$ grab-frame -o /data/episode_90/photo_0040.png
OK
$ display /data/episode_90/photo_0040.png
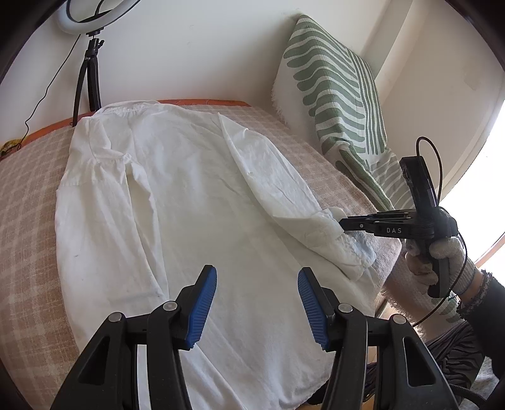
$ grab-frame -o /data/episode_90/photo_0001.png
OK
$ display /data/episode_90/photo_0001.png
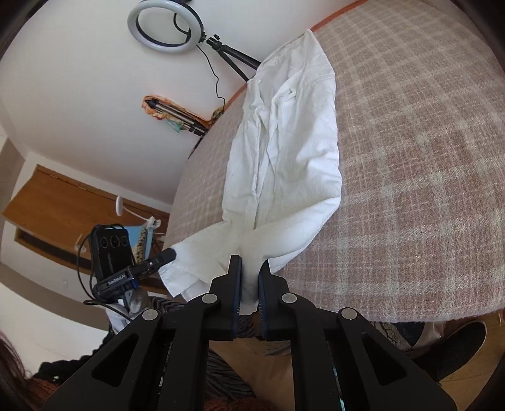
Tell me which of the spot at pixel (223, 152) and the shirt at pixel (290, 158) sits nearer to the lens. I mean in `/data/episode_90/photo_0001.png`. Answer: shirt at pixel (290, 158)
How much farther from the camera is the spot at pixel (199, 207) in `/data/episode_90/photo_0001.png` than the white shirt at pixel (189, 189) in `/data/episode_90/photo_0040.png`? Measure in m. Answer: 0.285
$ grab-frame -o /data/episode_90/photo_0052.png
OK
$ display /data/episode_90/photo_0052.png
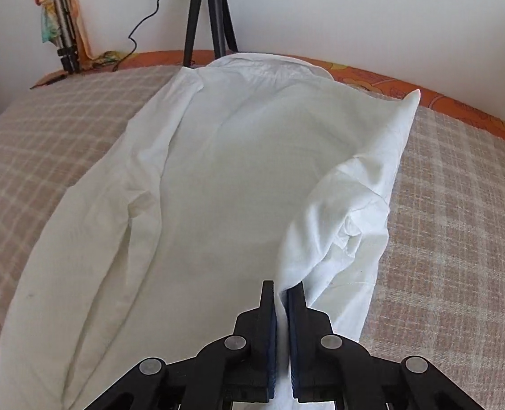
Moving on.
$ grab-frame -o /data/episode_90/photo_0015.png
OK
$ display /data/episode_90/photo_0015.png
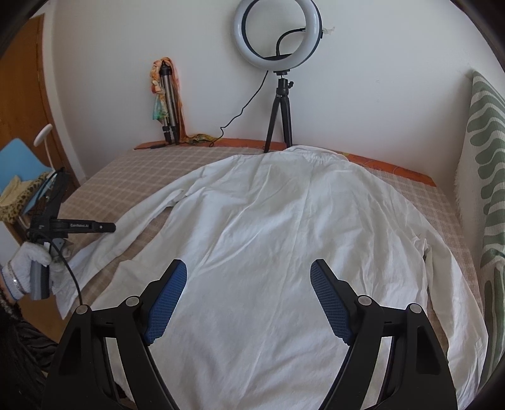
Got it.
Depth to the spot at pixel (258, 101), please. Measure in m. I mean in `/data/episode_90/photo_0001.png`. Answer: 0.360
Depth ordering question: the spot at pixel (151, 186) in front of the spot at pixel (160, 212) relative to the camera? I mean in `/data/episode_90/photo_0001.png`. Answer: yes
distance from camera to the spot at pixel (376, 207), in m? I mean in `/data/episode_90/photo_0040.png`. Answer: 0.410
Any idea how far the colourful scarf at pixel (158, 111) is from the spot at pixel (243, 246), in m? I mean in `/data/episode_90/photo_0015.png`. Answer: 0.594
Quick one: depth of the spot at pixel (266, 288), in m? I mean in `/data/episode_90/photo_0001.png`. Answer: 0.087
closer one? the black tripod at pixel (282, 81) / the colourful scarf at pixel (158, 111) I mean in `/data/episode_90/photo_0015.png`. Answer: black tripod
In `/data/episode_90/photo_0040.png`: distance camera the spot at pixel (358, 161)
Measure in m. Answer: 0.441
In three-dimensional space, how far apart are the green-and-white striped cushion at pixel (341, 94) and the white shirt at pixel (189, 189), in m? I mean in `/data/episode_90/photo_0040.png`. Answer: 0.553
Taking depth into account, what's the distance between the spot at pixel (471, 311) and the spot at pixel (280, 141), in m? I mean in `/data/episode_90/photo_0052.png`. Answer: 0.223
